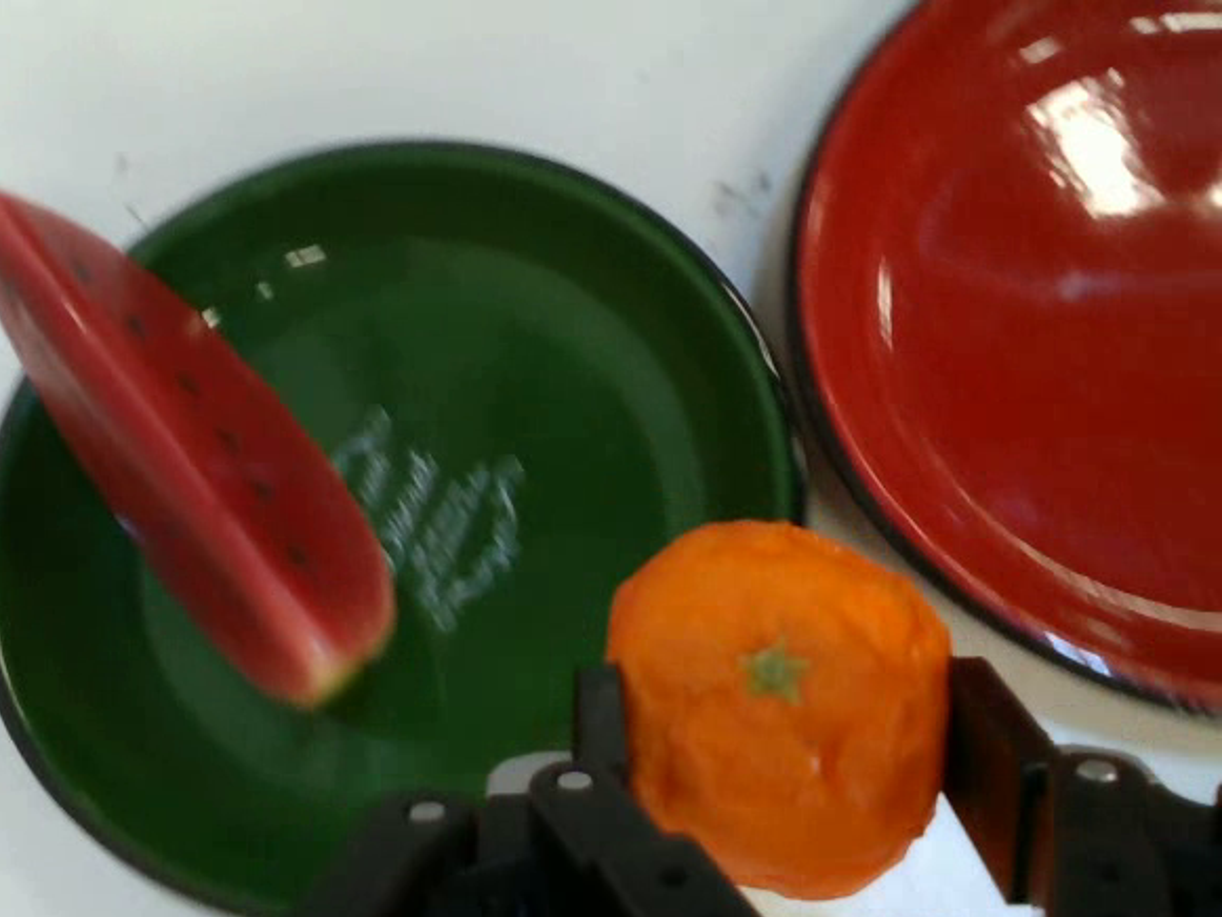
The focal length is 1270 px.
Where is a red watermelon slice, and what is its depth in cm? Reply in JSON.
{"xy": [181, 442], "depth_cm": 29.3}
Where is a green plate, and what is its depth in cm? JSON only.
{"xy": [571, 377], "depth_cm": 36.7}
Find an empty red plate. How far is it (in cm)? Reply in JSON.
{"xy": [1054, 318], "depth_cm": 35.5}
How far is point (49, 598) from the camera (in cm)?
35.3
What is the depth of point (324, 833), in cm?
33.3
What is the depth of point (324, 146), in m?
0.402
